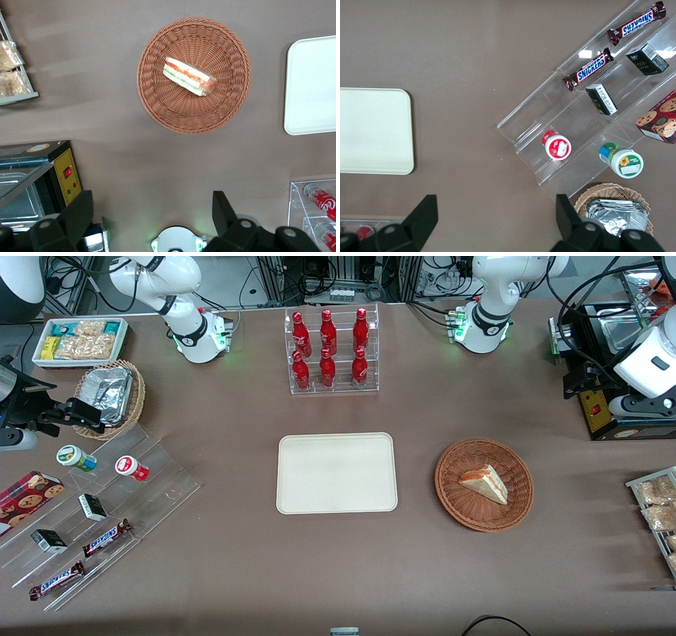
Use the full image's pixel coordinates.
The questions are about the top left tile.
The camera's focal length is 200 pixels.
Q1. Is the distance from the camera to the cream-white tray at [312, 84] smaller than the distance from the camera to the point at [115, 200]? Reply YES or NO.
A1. YES

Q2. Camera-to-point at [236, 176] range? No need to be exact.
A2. approximately 663 millimeters

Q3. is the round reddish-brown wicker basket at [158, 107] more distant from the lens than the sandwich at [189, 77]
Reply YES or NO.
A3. YES

